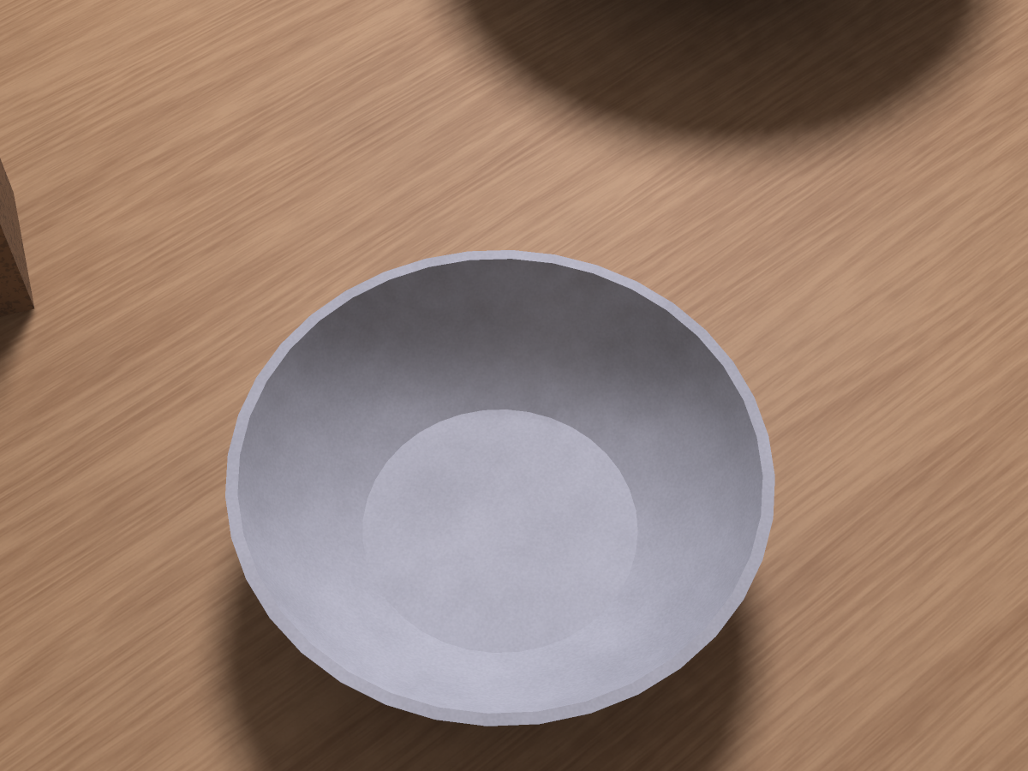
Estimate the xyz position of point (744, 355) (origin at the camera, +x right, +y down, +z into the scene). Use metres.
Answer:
(0.066, -0.009, 0.453)

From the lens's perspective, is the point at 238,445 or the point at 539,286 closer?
the point at 238,445

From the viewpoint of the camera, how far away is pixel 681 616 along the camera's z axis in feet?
1.266

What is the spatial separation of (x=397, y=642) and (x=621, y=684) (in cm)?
6.0

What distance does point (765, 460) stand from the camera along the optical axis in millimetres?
393

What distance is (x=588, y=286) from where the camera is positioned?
0.427 meters

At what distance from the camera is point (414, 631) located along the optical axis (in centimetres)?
39.9

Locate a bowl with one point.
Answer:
(499,487)

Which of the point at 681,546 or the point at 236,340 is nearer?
the point at 681,546

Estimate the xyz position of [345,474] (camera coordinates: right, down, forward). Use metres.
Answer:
(-0.045, 0.023, 0.420)

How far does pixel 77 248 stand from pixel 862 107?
0.813ft

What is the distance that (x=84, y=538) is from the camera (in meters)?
0.418

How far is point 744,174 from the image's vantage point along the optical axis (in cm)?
49.0

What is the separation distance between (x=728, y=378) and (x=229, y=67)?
207 millimetres

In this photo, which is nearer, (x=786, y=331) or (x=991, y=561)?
(x=991, y=561)

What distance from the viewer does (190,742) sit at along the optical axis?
1.272 feet

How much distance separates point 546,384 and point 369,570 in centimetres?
7.2

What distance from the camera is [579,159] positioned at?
19.40 inches
